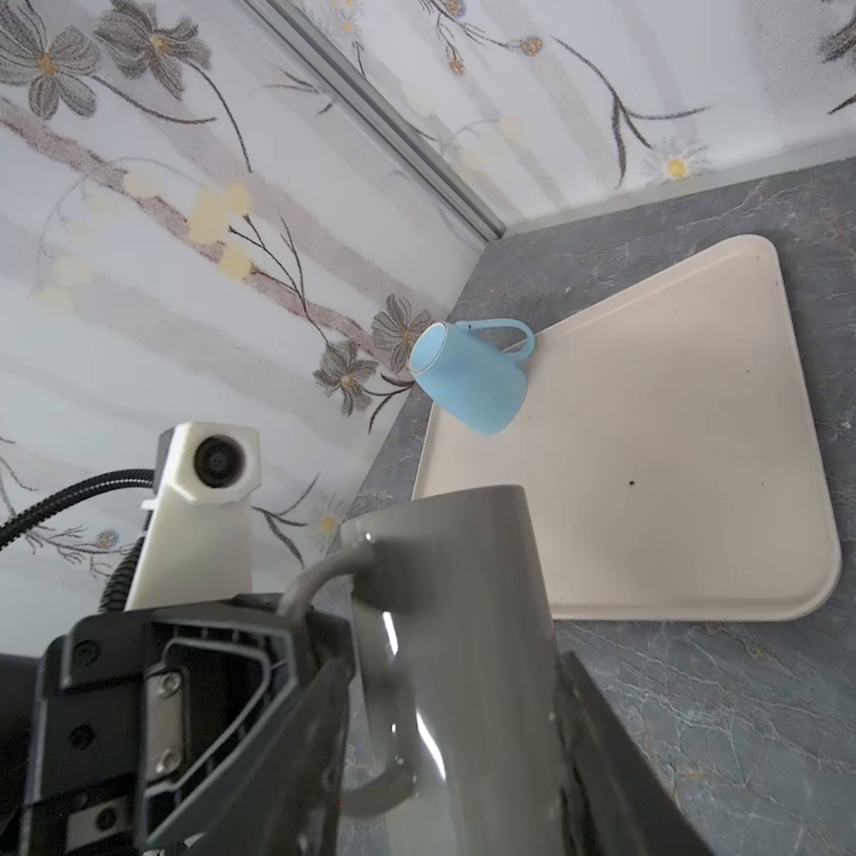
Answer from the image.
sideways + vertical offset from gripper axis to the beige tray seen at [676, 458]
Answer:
It's 0.164 m right and 0.094 m down in the gripper's frame.
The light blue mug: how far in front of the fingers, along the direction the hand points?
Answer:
0.372 m from the fingertips.
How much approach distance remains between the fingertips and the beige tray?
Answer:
Around 0.229 m forward.
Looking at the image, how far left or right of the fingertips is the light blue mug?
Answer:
My estimate is 0.027 m right.
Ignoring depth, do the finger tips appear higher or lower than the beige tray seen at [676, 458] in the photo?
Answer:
The finger tips are lower in the photo.
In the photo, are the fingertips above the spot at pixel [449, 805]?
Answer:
Yes.
